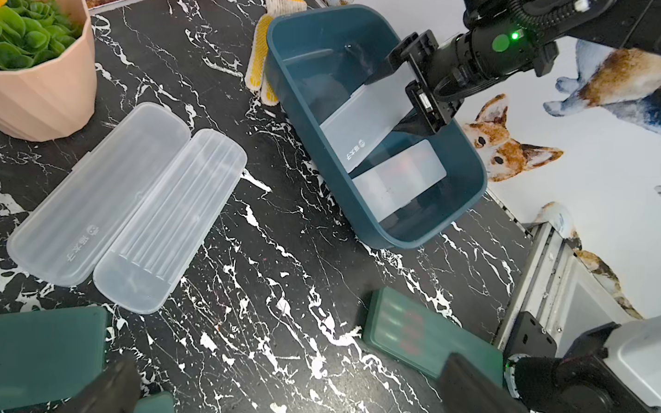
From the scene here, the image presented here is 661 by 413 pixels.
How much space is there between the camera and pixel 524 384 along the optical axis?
0.441 metres

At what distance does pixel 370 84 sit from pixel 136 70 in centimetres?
32.1

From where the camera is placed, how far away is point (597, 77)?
491mm

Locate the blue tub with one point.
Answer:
[387, 231]

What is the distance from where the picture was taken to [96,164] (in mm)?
308

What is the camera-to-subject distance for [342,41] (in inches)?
21.47

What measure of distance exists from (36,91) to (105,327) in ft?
0.699

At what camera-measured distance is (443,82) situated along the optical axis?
368mm

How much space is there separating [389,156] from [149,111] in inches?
14.15

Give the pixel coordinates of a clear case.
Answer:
(363, 125)

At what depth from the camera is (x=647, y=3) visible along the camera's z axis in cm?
24.0

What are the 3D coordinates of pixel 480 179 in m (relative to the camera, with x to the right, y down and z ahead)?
(0.221, -0.039, 0.496)

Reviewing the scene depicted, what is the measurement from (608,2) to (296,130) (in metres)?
0.321

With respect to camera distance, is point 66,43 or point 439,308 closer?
point 66,43

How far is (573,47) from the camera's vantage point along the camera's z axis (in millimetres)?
490

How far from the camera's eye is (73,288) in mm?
281

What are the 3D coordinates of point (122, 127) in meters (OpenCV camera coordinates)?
(-0.244, -0.087, 0.333)

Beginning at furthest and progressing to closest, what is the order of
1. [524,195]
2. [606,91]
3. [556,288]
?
[524,195] > [556,288] > [606,91]

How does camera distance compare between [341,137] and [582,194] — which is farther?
[582,194]
